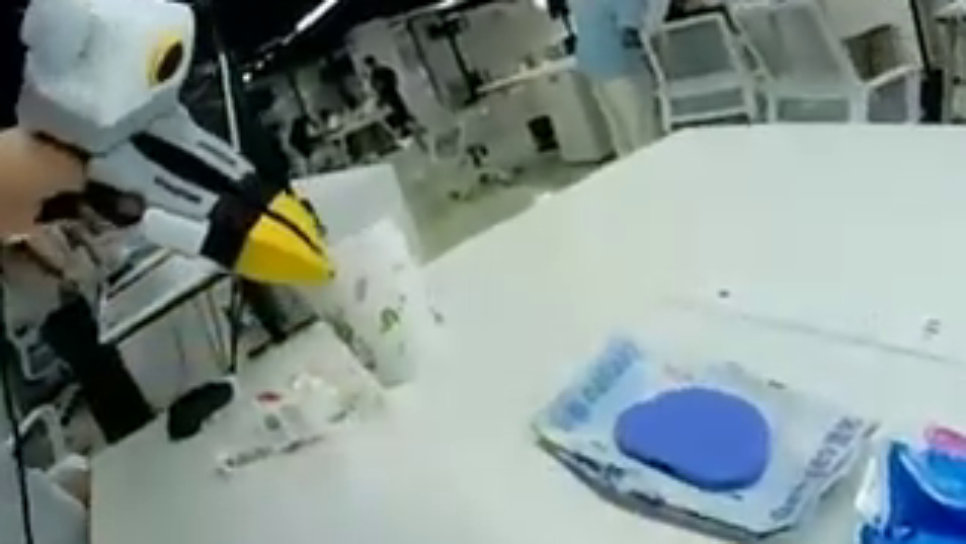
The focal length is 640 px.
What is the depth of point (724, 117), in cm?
269.7
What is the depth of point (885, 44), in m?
2.029
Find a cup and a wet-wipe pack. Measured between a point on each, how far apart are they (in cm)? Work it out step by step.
Cup: at (378, 308), depth ≈ 32.8 cm
Wet-wipe pack: at (706, 445), depth ≈ 35.7 cm
Offset in the image plane ≈ 20.6 cm
Depth offset = 35.7 - 32.8 = 2.9 cm
Total distance = √(offset in the image plane² + depth offset²) = √(20.6² + 2.9²) = 20.8 cm
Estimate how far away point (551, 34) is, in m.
5.186
